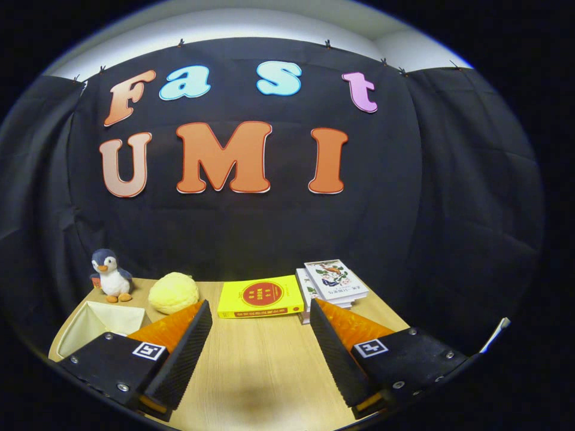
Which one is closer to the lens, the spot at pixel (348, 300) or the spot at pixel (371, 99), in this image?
the spot at pixel (348, 300)
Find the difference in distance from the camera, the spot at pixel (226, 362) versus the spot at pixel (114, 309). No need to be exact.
7 cm
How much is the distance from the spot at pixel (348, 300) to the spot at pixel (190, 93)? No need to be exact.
105 cm
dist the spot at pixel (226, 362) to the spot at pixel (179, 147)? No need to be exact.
83 cm
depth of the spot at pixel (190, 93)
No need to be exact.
58 cm
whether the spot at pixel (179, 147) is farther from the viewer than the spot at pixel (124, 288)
yes
